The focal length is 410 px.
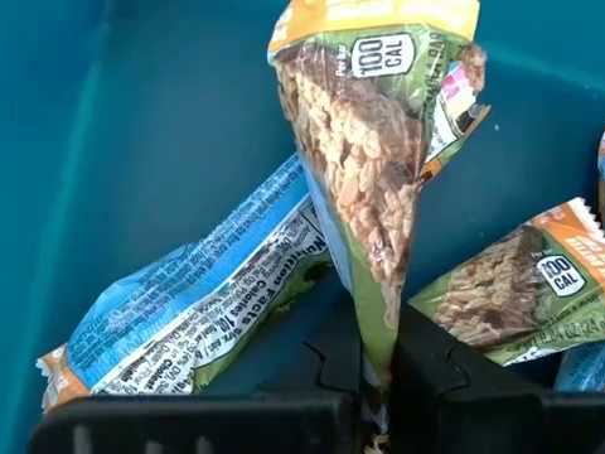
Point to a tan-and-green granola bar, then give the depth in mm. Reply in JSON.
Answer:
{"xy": [372, 177], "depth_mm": 77}

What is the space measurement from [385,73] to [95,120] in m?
0.085

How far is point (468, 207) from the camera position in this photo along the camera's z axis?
124 mm

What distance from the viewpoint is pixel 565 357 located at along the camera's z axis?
0.363 ft

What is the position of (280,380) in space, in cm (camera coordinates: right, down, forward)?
(-0.3, 2.3, 6.2)

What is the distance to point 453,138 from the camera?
4.04 inches

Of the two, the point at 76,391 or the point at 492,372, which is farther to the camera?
the point at 76,391

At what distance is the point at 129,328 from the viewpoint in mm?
103

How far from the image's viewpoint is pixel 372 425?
84mm

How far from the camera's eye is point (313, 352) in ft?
0.232

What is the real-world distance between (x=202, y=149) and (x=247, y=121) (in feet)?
0.051

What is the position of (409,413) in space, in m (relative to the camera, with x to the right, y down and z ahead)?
(0.019, 0.033, 0.072)

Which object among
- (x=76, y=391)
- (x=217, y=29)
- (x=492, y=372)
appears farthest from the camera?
(x=217, y=29)

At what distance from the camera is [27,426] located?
0.117 metres

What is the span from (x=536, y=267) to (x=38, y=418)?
142mm

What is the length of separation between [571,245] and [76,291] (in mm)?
135

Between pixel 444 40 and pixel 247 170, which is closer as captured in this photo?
pixel 444 40

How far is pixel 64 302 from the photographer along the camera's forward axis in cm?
11.8
